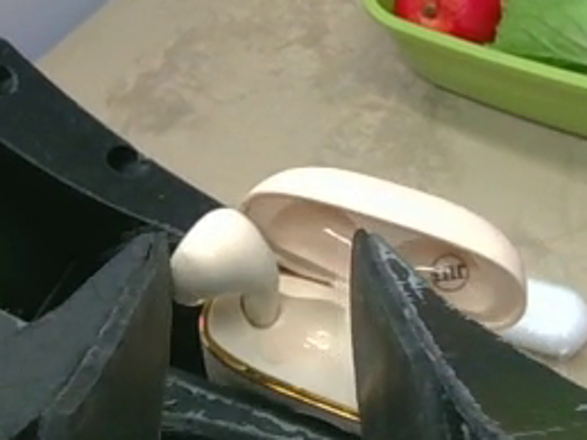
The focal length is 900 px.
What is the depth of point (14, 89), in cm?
19.0
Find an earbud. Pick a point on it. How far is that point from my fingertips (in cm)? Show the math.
Where the fingertips would meet: pixel (258, 252), depth ≈ 14.9 cm
Earbud: pixel (220, 257), depth ≈ 15.4 cm
Ahead = object depth - fingertip depth = 15.4 - 14.9 = 0.5 cm
Right of the fingertips ≈ -0.7 cm
Down from the fingertips ≈ 0.1 cm
Straight-line distance = √(ahead² + right² + down²) = √(0.5² + (-0.7)² + 0.1²) = 0.9 cm
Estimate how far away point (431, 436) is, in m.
0.077
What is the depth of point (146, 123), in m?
0.709
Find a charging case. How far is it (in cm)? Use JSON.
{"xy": [307, 212], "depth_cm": 15.8}
